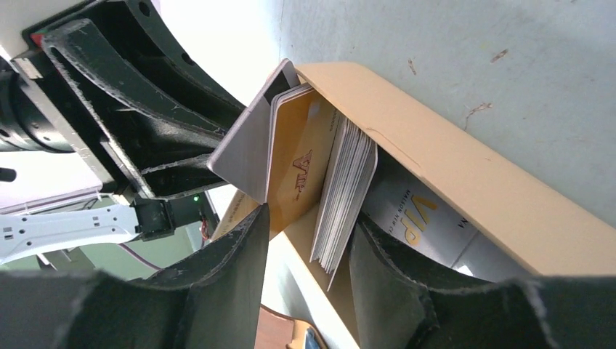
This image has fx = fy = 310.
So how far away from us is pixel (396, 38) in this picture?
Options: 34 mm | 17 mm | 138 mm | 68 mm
138 mm
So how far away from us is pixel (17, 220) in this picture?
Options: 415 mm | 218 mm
415 mm
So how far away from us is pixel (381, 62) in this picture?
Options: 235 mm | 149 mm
149 mm
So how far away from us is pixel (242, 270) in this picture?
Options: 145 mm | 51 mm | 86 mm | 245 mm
86 mm
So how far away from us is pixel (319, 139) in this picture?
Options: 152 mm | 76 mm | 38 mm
152 mm
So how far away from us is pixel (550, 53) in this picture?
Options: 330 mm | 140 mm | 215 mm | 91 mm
91 mm
